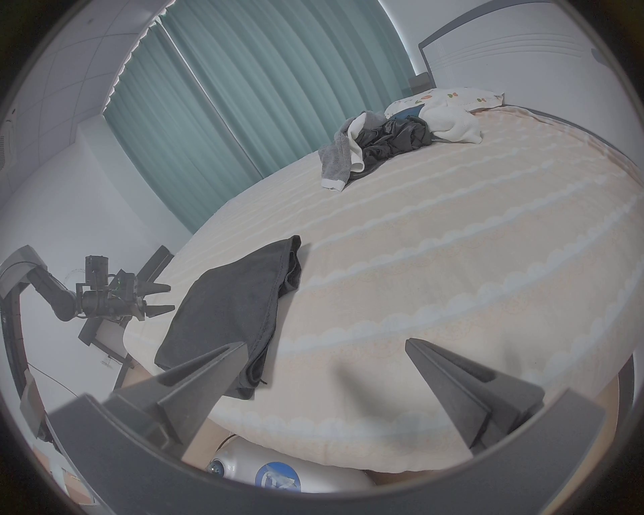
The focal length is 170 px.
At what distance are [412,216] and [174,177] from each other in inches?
105.99

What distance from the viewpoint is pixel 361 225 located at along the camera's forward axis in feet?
0.833

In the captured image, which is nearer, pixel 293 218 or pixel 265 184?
pixel 293 218

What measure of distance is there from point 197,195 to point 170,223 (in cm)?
68.8

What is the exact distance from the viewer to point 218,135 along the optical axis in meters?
1.383

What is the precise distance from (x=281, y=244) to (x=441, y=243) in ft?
0.706

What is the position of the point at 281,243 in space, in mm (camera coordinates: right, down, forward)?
(-62, -22, 265)

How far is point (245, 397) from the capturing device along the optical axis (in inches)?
5.39

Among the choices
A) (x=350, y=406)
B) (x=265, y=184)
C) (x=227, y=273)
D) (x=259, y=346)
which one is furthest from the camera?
(x=265, y=184)

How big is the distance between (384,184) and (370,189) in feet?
0.096

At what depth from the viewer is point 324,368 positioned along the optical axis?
134 millimetres

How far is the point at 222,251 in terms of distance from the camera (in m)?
0.487

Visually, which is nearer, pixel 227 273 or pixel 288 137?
pixel 227 273

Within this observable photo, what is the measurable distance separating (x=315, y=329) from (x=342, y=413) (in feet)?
0.265

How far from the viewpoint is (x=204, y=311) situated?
0.823 ft

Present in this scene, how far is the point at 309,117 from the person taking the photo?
1272mm

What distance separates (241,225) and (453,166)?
632 mm

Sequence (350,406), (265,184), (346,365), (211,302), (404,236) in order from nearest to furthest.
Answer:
1. (350,406)
2. (346,365)
3. (404,236)
4. (211,302)
5. (265,184)

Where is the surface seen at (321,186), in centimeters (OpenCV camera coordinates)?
(-0.2, -19.8, 46.6)

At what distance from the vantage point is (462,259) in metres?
0.140

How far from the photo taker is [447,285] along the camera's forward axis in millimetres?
132

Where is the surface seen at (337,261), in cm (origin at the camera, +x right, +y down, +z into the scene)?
(2.0, 0.4, 22.4)

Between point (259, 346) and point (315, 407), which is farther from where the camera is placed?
point (259, 346)
